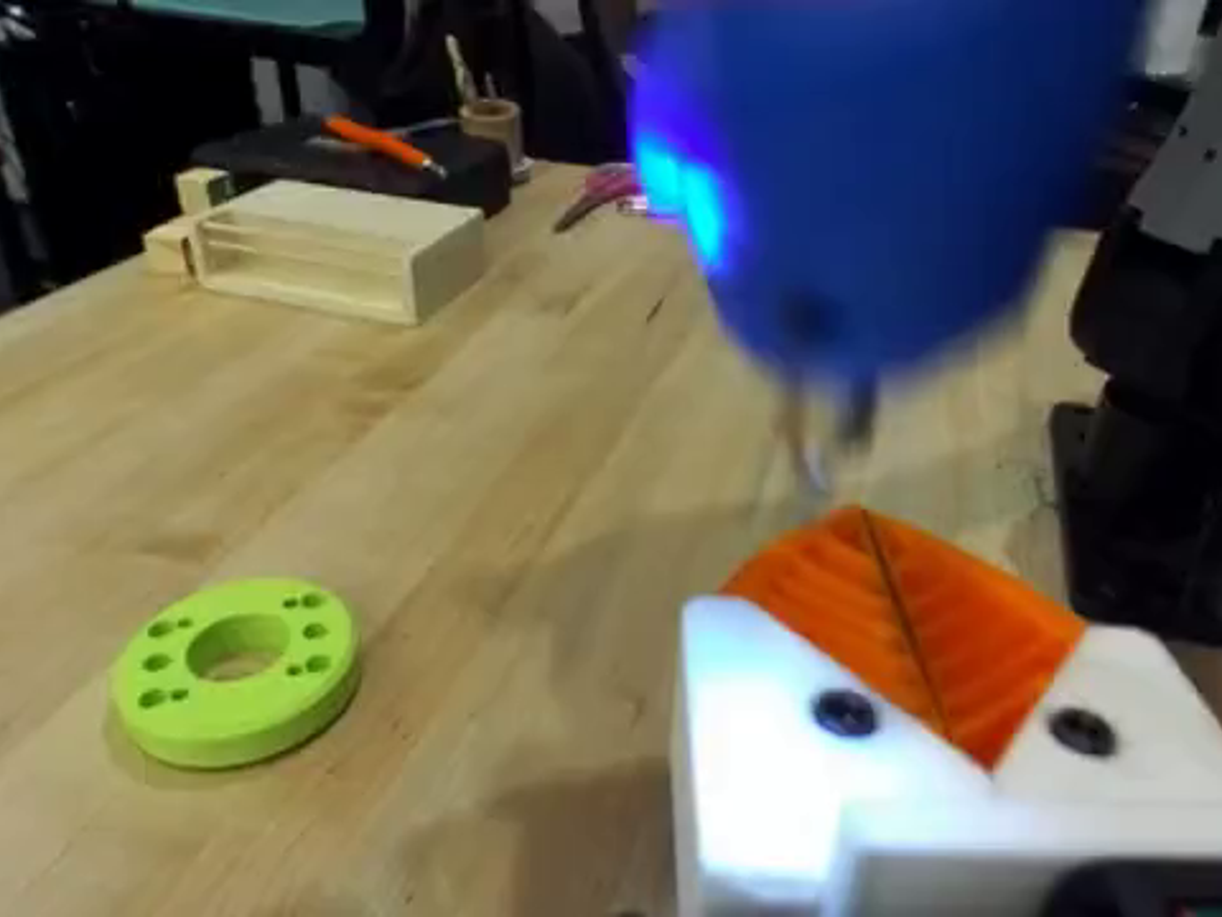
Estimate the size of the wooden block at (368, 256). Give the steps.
Physical size ≈ 20.9 cm
Edges: (195, 231), (480, 272)
Size in pixels = √((480 - 195)² + (272 - 231)²) = 288 px
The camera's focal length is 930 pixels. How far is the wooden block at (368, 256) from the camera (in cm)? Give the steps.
Depth = focal length · physical size / size in pixels = 930 · 20.9 / 288 = 67.5 cm
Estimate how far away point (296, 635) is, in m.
0.365
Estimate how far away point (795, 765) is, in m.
0.102
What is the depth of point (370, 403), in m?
0.558
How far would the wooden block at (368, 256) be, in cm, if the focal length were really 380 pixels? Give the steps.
Depth = focal length · physical size / size in pixels = 380 · 20.9 / 288 = 27.6 cm
